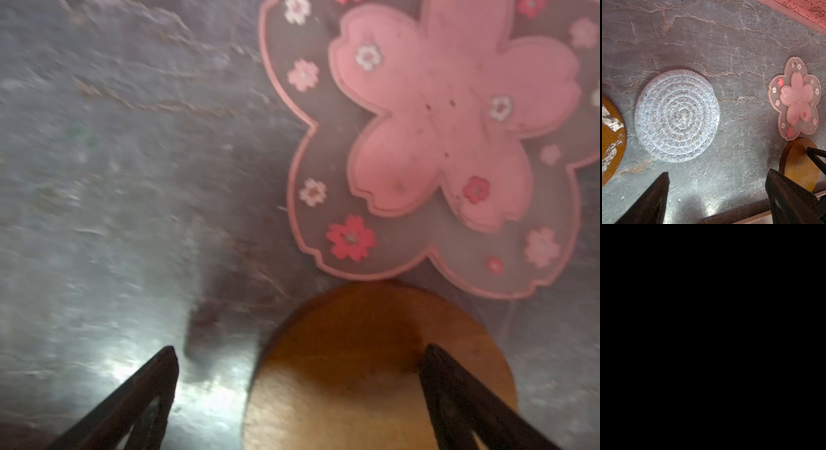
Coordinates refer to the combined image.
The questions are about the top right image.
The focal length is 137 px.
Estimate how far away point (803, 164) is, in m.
0.27
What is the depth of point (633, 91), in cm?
15.5
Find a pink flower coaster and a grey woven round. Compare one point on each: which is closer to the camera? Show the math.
Pink flower coaster: pixel (794, 102), depth ≈ 27.2 cm
Grey woven round: pixel (677, 115), depth ≈ 17.1 cm
Depths: 17.1 < 27.2
Answer: grey woven round
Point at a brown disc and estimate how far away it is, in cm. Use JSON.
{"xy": [798, 166], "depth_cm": 25.8}
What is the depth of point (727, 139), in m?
0.21
